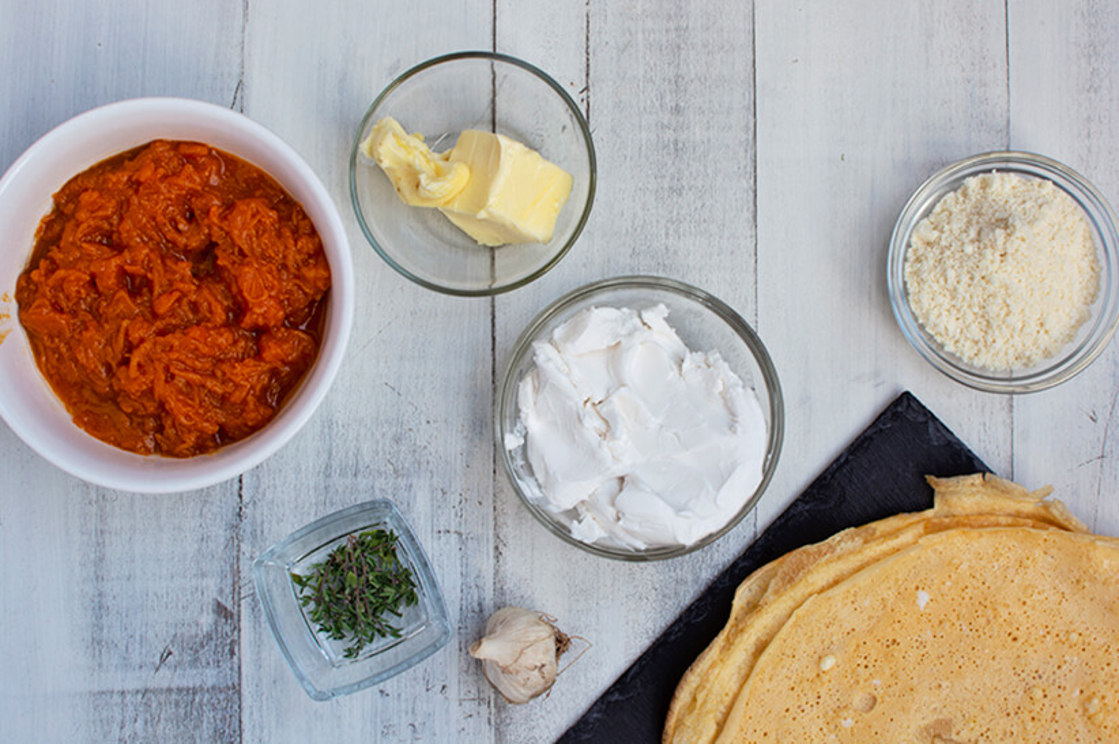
What does the clear glass bowl at 696,334 measure across? A rough figure will do. 14 cm
How wide does the grated parmesan cheese measure? A rough figure will do. Approximately 10 cm.
Before I pick it up, is the glass bowl of white cream at 639,419 wider than 7 cm? Answer yes or no. Yes.
What's the distance from my viewpoint to the thin crepe at 832,570? A rough figure will do. About 54 cm from the camera.
